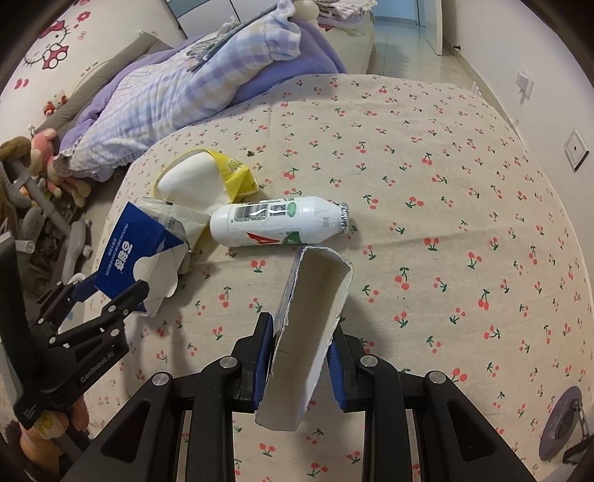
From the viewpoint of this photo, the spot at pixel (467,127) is 21 cm away.
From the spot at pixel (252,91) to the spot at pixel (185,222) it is 29 cm.
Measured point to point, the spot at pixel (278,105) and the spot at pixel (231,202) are 21 cm apart.
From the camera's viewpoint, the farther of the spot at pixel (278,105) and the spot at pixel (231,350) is the spot at pixel (278,105).
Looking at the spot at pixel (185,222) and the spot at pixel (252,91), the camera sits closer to the spot at pixel (185,222).
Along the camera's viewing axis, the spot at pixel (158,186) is 19 cm out.
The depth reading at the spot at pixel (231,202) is 20 cm.
